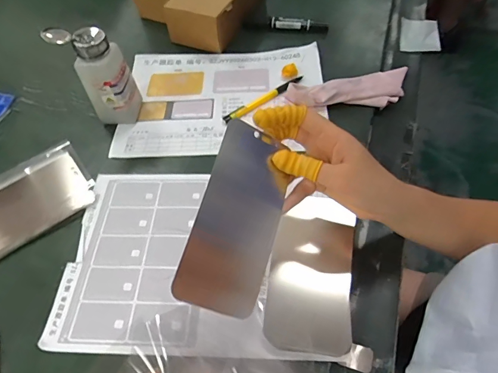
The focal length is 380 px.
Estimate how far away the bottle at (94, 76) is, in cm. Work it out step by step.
Opposite edges: (58, 28), (127, 124)
True size parallel to the image plane ≈ 15.5 cm
Apparent size = √((127 - 58)² + (124 - 28)²) = 118 px
Distance from the camera = focal length · true size / apparent size = 380 · 15.5 / 118 = 49.9 cm
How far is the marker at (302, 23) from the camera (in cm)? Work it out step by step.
Opposite edges: (268, 23), (328, 27)
True size parallel to the image plane ≈ 10.2 cm
Apparent size = √((328 - 268)² + (27 - 23)²) = 60 px
Distance from the camera = focal length · true size / apparent size = 380 · 10.2 / 60 = 64.6 cm
